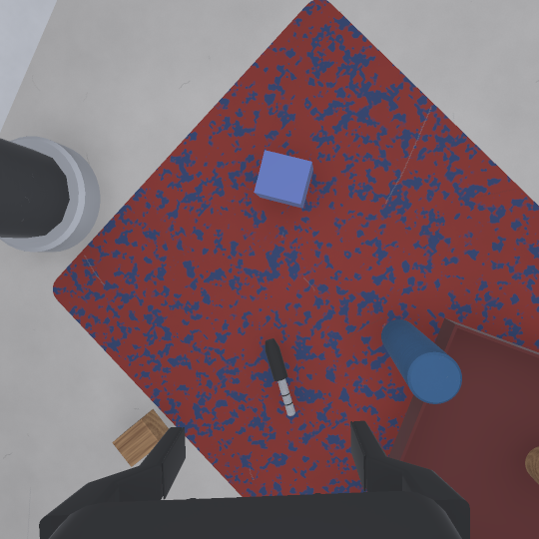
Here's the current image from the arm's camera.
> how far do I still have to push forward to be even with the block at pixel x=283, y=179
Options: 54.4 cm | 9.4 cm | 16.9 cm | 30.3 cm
9.4 cm
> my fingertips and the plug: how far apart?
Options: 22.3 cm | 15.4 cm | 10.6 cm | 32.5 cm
10.6 cm
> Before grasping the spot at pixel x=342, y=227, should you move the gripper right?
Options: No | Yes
Yes
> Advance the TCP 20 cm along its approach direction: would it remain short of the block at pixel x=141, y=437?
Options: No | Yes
No
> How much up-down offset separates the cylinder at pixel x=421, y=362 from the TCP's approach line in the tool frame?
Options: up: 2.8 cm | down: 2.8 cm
up: 2.8 cm
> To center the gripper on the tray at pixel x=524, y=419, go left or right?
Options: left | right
right
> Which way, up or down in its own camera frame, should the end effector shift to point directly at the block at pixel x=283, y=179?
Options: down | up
up
